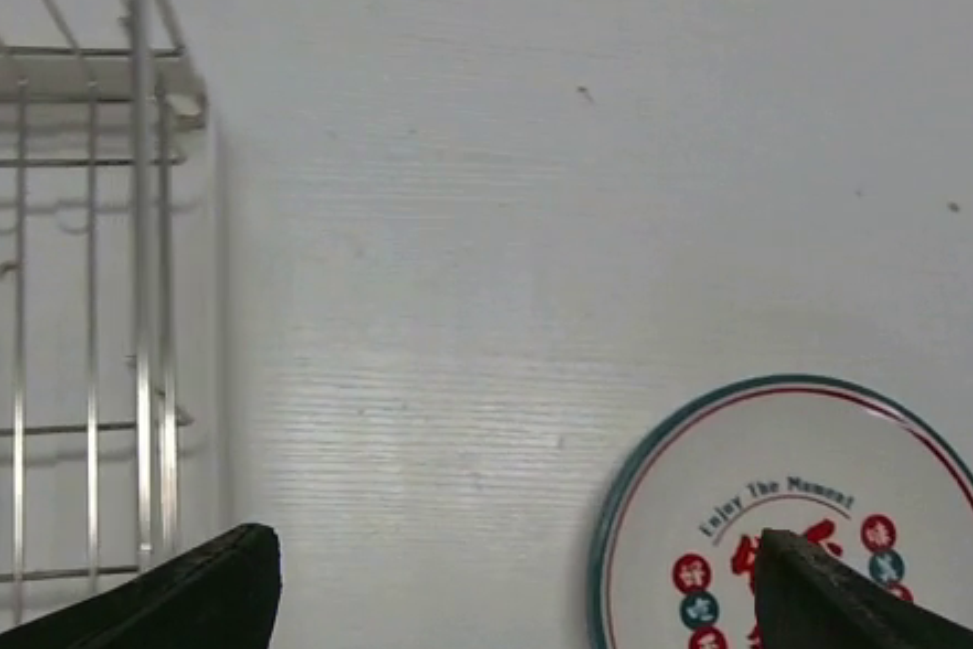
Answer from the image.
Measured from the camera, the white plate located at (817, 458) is 40.5 cm away.
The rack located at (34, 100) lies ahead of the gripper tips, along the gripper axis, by 26.4 cm.
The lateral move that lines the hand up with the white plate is 13.2 cm to the right.
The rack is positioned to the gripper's left.
